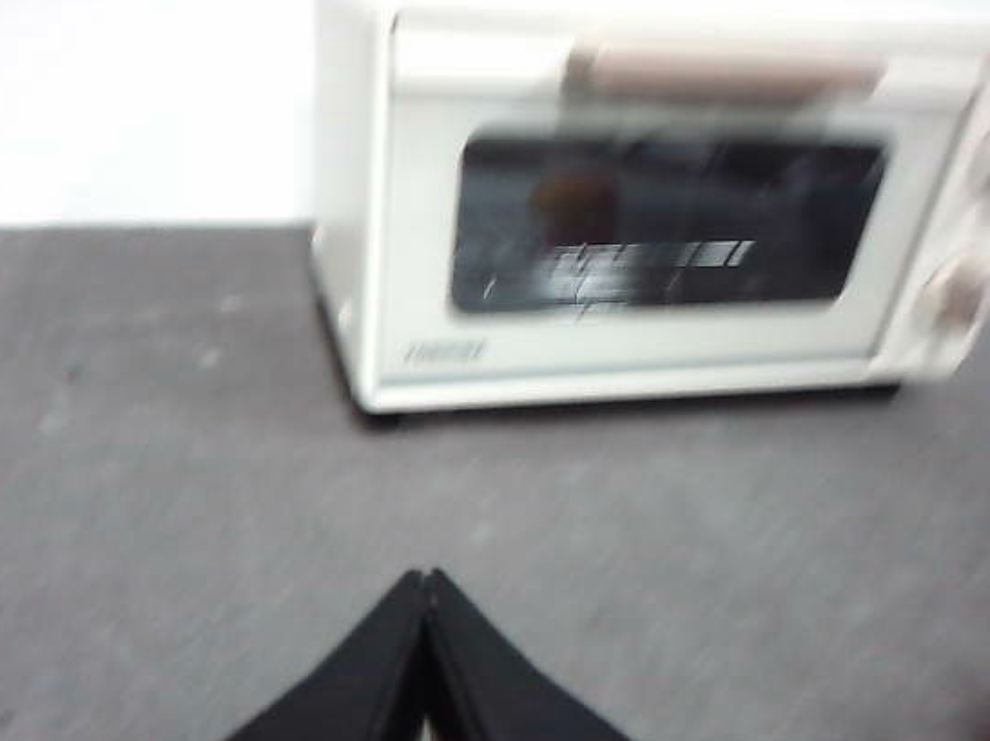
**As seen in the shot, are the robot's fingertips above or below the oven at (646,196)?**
Below

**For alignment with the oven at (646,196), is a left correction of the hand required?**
No

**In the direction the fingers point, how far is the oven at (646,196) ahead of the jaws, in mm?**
297

